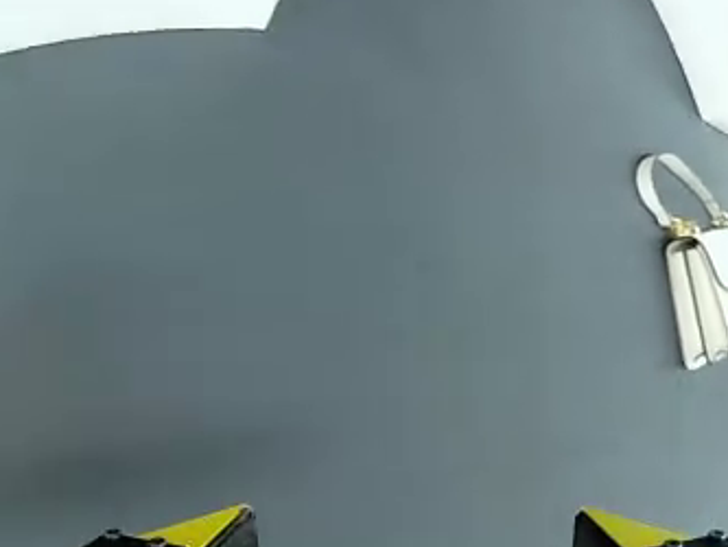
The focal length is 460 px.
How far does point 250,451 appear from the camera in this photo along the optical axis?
22.5 cm

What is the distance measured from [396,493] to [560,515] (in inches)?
5.74

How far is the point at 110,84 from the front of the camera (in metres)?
0.23

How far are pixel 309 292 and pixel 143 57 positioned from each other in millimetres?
183

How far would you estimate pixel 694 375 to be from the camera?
1.286 feet

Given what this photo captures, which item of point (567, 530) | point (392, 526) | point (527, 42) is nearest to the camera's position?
point (392, 526)

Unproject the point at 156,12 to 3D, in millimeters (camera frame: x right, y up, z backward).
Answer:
(-125, 160, -224)

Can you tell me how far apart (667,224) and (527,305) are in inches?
9.15

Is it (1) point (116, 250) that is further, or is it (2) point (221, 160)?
(2) point (221, 160)

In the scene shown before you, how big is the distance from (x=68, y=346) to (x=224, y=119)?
0.15 m

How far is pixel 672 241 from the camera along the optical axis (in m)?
0.40

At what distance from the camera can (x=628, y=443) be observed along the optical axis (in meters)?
0.33

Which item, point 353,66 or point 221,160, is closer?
point 221,160

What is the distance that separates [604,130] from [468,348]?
278 millimetres

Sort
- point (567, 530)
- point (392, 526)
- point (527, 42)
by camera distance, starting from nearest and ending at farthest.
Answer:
point (392, 526)
point (567, 530)
point (527, 42)

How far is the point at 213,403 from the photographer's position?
0.734 feet

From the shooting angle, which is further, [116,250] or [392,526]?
[392,526]

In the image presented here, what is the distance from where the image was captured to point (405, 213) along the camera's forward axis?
28.8cm

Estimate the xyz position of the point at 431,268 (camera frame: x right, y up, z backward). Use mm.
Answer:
(42, 4, -288)

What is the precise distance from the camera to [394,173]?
0.955 ft

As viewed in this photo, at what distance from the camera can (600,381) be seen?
1.079ft

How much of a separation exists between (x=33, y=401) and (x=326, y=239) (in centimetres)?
18.6

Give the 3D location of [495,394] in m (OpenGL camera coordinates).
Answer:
(0.086, -0.079, -0.288)
